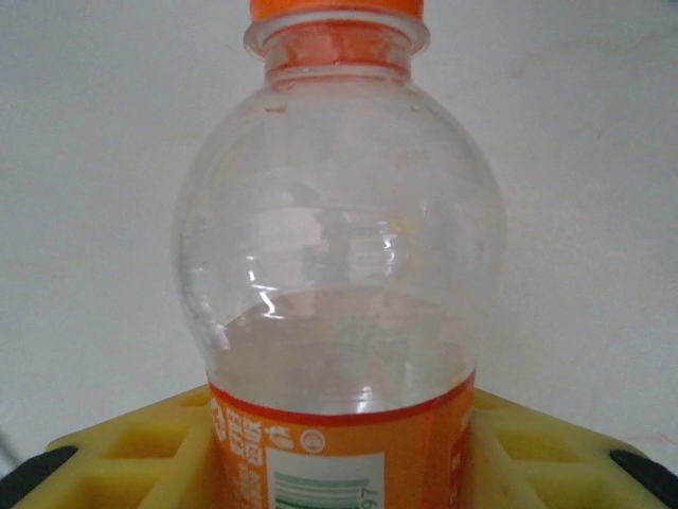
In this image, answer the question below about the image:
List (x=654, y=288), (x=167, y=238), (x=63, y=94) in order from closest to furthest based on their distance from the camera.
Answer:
(x=654, y=288) → (x=167, y=238) → (x=63, y=94)

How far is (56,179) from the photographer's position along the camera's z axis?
254mm

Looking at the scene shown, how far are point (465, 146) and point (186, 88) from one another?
15.3 cm

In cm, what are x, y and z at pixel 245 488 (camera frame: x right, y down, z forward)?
(-1.4, 3.7, 6.5)

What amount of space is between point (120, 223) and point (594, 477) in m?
0.249

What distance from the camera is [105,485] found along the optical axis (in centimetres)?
5.9

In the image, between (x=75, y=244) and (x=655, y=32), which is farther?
(x=75, y=244)

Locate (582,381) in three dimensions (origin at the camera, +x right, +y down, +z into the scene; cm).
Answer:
(10.4, 5.4, 17.5)

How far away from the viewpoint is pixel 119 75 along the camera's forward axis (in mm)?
241

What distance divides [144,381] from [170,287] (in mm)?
56

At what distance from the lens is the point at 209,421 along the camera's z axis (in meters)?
0.073

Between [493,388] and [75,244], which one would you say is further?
[75,244]

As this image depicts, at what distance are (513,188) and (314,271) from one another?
0.145 meters

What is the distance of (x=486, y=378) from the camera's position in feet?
0.609

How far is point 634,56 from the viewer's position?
17.1 centimetres

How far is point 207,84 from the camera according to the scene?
0.739 ft

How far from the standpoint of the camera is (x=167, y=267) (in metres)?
0.231

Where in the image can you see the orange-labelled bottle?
[339, 244]
